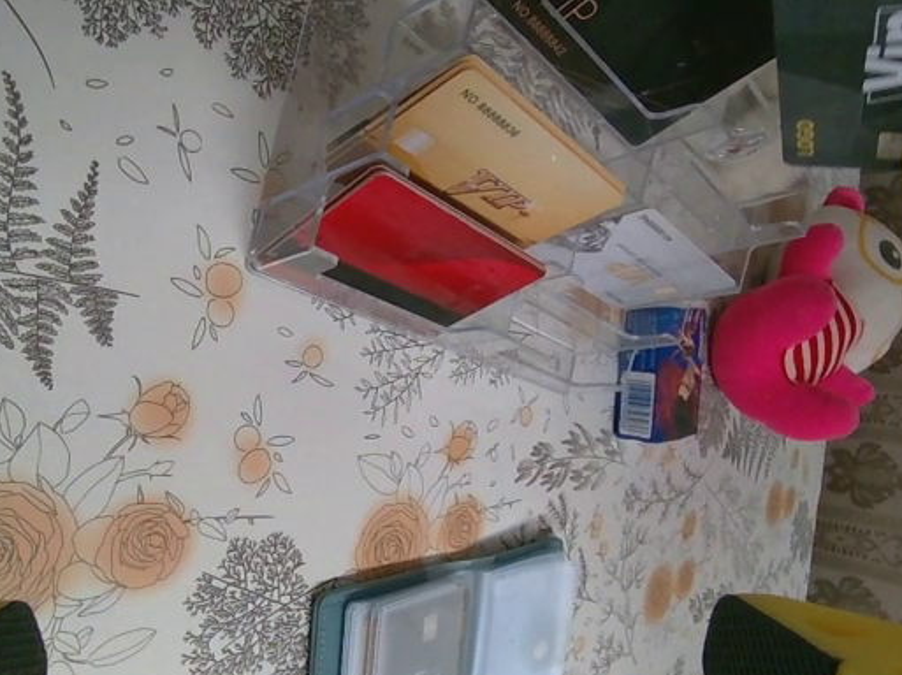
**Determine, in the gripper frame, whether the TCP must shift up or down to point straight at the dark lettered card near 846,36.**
Up.

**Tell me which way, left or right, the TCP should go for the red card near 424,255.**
Right.

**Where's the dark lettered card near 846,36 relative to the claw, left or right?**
Right.

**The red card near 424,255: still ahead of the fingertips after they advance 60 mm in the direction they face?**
Yep.

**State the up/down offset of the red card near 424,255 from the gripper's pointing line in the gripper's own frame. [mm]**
Up 12 mm.

